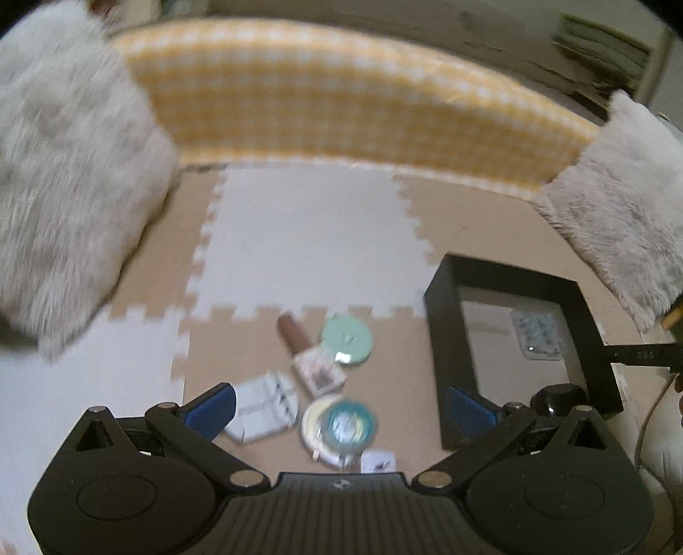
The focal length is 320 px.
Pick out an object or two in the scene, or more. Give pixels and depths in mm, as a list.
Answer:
- brown-capped bottle [307, 354]: 267 mm
- small white plug [378, 461]: 196 mm
- pack [538, 335]: 337 mm
- teal-lidded round jar [342, 425]: 228 mm
- white box [265, 406]: 238 mm
- mint round case [347, 340]: 292 mm

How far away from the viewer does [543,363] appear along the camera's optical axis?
320 millimetres

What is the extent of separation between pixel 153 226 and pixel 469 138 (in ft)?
1.646

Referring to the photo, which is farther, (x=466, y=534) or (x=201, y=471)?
(x=201, y=471)

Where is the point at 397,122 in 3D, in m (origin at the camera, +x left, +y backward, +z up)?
(-0.086, -0.422, 0.287)

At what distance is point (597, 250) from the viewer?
1.451 ft

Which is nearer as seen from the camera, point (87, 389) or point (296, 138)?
point (87, 389)

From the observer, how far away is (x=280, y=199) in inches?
16.74

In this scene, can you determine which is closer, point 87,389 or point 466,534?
point 466,534

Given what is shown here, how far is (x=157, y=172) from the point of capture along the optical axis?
0.321 meters

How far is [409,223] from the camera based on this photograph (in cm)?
43.5

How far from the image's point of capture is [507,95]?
37.2cm

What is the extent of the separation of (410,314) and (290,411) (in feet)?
0.556

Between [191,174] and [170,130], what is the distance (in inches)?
3.34

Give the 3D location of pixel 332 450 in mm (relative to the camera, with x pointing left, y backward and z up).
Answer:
(6, -220, -103)

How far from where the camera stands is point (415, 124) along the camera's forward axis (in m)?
0.423

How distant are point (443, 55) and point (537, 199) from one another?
0.352 meters

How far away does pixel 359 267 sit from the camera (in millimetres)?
369
